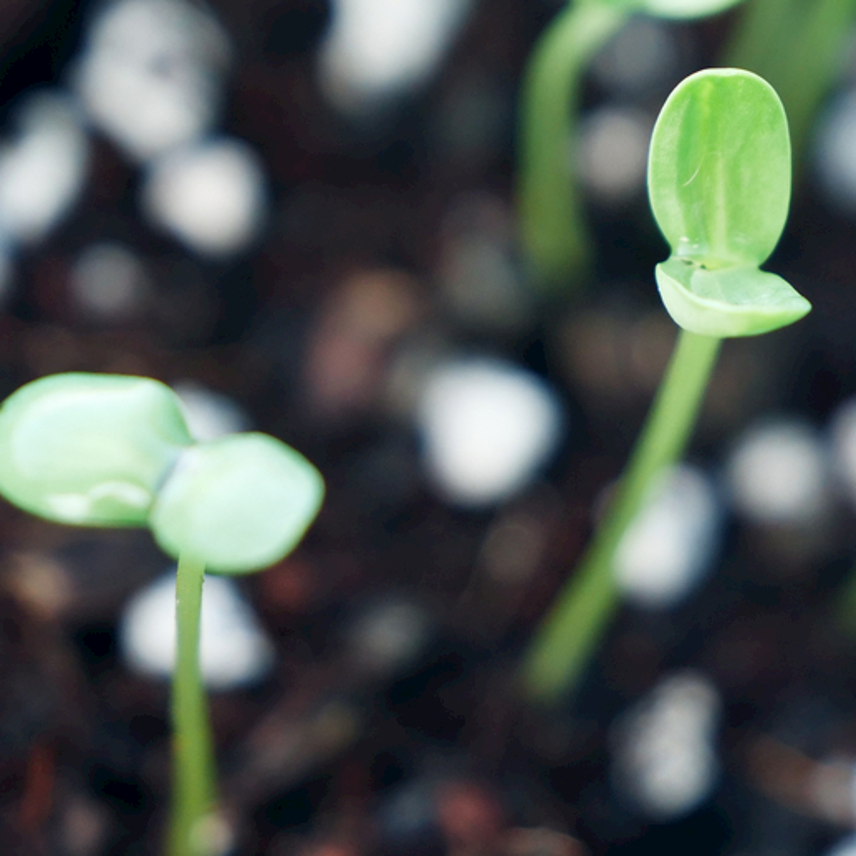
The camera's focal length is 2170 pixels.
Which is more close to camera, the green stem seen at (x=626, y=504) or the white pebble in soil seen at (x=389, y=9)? the green stem
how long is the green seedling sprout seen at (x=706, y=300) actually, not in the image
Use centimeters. approximately 3.4 cm
